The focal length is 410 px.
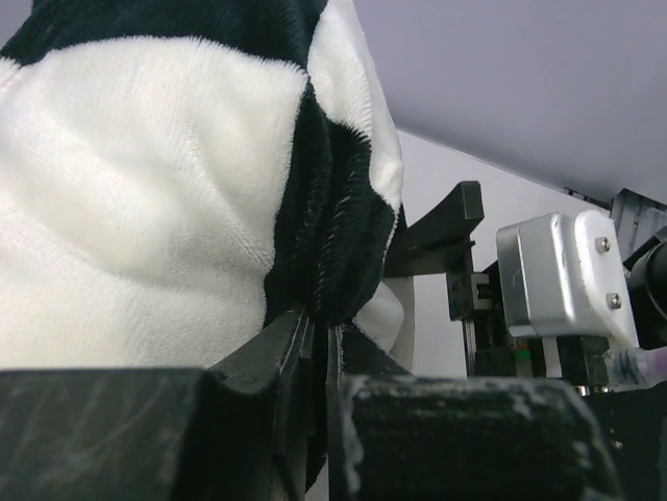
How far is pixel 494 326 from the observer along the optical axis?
0.23 m

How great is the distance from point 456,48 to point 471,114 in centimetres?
14.0

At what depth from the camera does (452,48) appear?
0.76 meters

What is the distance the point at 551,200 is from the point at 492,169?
137mm

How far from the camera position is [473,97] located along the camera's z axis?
2.678 feet

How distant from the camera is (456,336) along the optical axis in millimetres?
658

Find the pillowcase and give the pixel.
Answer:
(136,209)

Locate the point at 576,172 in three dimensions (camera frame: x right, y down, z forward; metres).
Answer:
(0.490, -0.166, 0.818)

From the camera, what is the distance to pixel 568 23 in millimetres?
634

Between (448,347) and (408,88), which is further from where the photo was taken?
(408,88)

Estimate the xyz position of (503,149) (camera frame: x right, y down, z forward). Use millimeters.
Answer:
(362, -225, 869)

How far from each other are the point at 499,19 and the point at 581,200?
0.39 m

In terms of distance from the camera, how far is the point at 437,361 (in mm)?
635

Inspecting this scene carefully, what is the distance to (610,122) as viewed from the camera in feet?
2.34

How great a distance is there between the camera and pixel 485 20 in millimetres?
696

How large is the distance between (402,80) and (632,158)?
466 millimetres
